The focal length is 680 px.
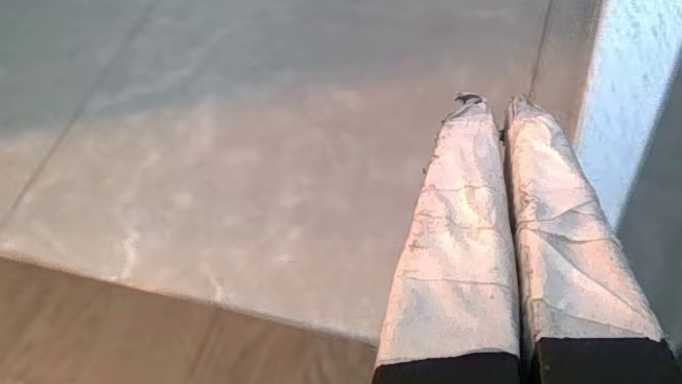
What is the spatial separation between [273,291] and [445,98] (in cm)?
35.2

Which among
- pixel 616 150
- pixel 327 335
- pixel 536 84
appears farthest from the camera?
pixel 536 84

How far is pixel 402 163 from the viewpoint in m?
0.88

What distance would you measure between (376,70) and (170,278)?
0.40m

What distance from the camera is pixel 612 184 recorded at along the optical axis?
0.41 metres

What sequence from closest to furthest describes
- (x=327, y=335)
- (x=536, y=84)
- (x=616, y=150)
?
(x=616, y=150)
(x=327, y=335)
(x=536, y=84)

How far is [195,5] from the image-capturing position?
1097 millimetres

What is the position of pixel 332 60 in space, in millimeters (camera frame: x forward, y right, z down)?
(998, -10, -194)

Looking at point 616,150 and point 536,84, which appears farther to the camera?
point 536,84

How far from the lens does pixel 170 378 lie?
0.79m

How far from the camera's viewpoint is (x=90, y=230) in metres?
0.90

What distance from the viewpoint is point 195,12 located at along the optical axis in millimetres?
1091

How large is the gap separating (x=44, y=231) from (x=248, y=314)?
29.8 centimetres

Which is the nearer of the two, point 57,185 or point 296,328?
point 296,328

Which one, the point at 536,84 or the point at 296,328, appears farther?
the point at 536,84

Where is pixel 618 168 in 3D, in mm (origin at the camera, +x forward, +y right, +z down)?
(394, 170, -14)

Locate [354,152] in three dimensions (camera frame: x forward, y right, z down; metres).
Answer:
(0.903, 0.021, -0.054)

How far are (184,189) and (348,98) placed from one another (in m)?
0.25

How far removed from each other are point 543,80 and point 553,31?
9.7 cm

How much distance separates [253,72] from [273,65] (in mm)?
30

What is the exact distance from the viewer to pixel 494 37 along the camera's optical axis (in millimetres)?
978

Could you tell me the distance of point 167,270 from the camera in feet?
2.80

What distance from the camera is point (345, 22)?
1.03m
